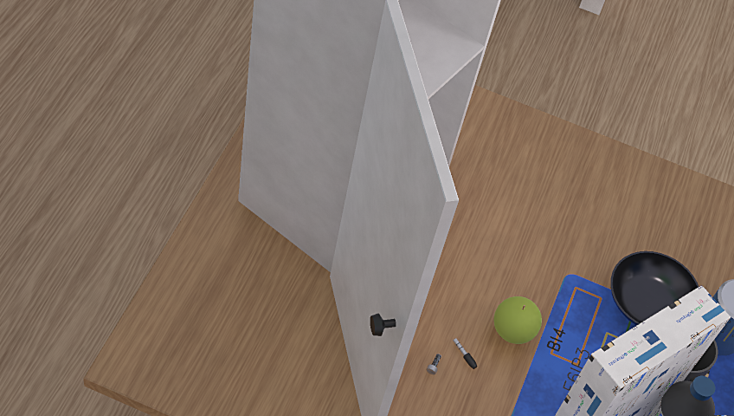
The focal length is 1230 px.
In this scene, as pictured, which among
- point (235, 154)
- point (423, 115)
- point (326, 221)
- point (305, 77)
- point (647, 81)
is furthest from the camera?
point (647, 81)

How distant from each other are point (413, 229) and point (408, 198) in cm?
3.5

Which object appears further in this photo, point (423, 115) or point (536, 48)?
point (536, 48)

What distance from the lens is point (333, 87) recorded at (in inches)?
61.33

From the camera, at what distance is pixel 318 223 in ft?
5.879

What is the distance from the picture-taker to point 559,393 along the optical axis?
1.793 meters

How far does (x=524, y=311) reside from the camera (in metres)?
1.789

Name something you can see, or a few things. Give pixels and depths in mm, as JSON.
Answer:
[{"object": "plug", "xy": [466, 354], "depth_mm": 1798}]

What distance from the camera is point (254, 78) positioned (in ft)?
5.462

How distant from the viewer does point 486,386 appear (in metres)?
1.784

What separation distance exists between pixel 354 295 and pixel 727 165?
169.1cm

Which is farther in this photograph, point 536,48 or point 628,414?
point 536,48

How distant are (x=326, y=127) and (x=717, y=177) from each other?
171.4 centimetres

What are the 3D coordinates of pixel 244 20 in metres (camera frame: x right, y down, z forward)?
(-0.314, -0.480, 3.159)

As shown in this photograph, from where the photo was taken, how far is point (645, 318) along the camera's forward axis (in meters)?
1.881

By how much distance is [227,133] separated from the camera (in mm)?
2946

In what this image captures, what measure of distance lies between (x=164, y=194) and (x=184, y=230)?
0.973 m

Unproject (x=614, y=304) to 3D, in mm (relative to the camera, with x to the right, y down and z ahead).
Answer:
(379, 148, 1893)
